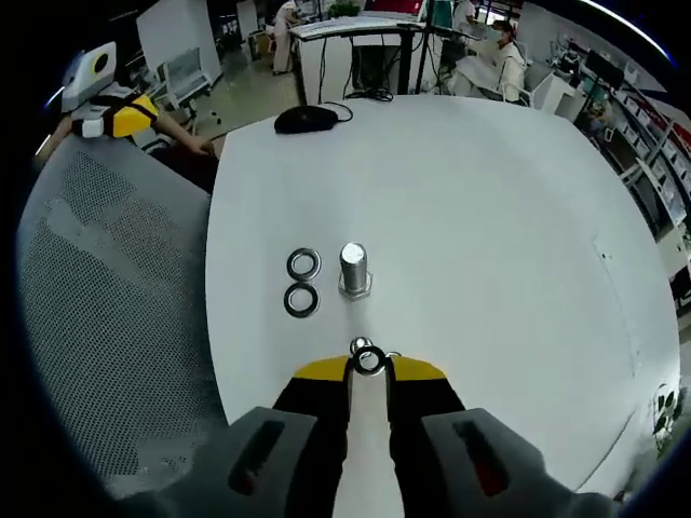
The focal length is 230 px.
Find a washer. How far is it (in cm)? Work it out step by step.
Position in the image: (303, 253)
Edge pixels: (286, 264), (321, 264)
Apparent size = 321 − 286 = 35 px
Physical size ≈ 3.7 cm
Distance from the camera = focal length × physical size / apparent size = 230 × 3.7 / 35 = 24.3 cm
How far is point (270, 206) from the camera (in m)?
0.266
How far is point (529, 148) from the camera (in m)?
0.349
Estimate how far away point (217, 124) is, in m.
1.971
